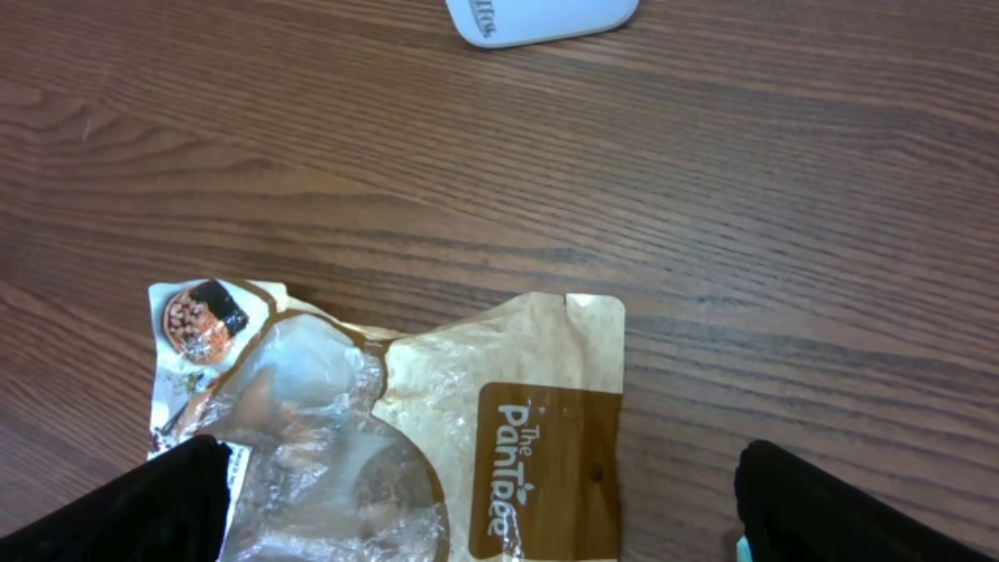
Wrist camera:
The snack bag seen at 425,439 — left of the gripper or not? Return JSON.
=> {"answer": true}
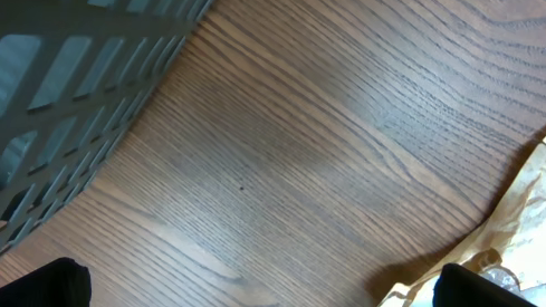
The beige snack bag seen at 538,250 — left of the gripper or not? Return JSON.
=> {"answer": false}
